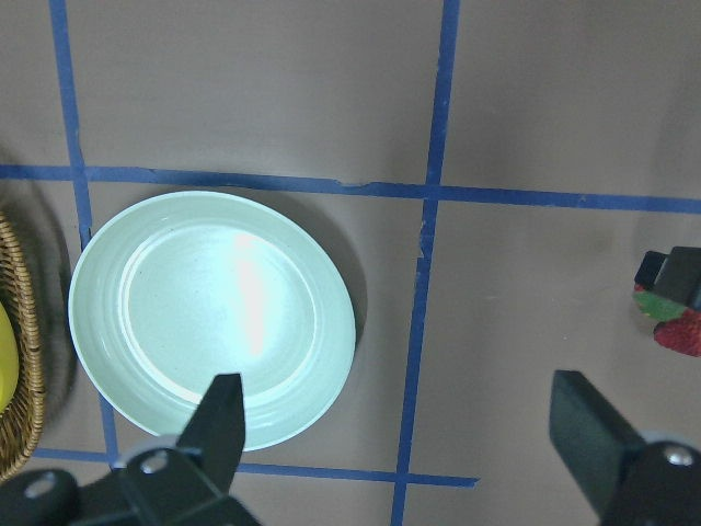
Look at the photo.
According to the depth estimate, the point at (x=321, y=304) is 35.6 centimetres from the camera.
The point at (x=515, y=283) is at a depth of 35.9 centimetres.
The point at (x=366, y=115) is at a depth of 32.5 centimetres.
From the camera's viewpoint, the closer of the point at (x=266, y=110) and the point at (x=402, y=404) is the point at (x=266, y=110).
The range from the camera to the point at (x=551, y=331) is 37.0 centimetres.
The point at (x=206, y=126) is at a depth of 33.1 centimetres.
